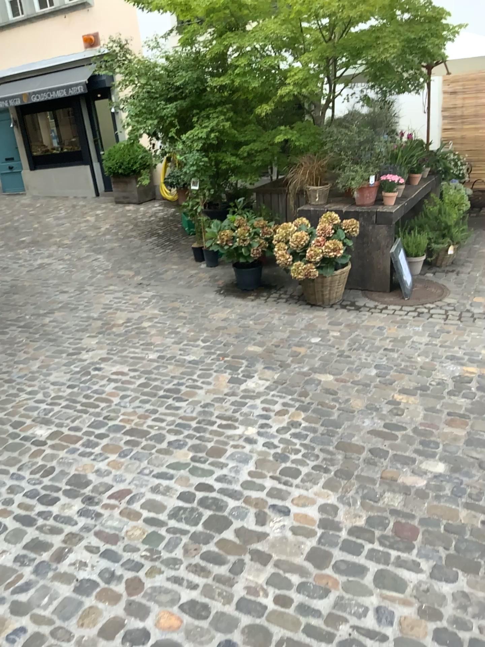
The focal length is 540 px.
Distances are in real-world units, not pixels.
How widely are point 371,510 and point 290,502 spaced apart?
0.33 meters

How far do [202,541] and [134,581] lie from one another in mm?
297

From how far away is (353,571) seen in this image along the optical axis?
1.93 m

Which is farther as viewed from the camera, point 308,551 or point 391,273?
point 391,273

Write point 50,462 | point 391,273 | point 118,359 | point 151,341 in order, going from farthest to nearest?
point 391,273
point 151,341
point 118,359
point 50,462

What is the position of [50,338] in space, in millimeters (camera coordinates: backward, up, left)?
(-4410, -182, 1561)

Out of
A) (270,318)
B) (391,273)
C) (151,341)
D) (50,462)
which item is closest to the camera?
(50,462)

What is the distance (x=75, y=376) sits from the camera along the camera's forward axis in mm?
3654

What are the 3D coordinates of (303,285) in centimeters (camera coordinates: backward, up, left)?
(-479, 27, -55)

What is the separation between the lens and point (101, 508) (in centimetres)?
235

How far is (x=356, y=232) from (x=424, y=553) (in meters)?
3.33

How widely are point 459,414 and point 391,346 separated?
980 millimetres

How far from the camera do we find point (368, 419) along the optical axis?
9.45 ft

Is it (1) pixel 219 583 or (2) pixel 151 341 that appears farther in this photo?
(2) pixel 151 341

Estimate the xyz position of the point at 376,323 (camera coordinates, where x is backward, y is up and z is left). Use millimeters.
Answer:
(-4242, -56, -1062)

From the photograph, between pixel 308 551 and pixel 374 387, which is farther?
pixel 374 387

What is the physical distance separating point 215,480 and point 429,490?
941 millimetres

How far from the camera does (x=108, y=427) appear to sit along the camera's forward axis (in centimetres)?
298

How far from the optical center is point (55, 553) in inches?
83.4

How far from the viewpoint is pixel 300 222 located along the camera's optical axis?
4.73 m

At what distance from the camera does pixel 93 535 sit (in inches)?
86.3

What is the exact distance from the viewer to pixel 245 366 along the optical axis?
362 centimetres

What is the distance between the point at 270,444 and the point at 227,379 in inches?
31.6
